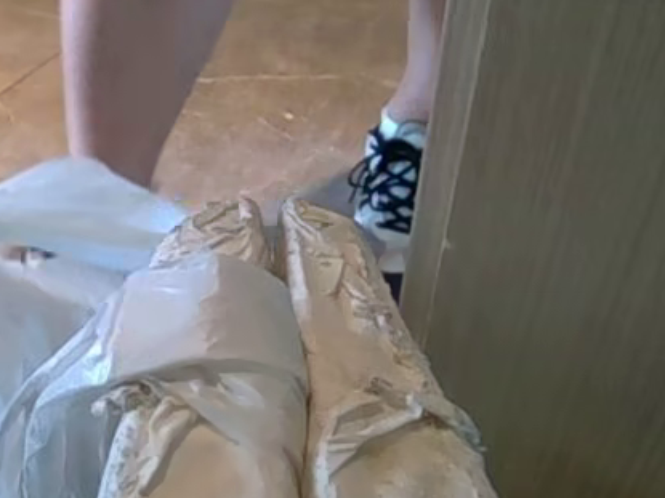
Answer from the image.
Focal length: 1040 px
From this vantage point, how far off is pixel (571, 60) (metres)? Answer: 0.215 metres
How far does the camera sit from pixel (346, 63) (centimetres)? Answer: 143.1 centimetres
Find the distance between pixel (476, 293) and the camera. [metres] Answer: 0.263 metres
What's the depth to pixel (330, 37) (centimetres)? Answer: 147.8 centimetres
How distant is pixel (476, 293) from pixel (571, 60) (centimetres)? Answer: 6.9 centimetres
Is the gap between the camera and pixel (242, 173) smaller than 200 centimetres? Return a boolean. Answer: true
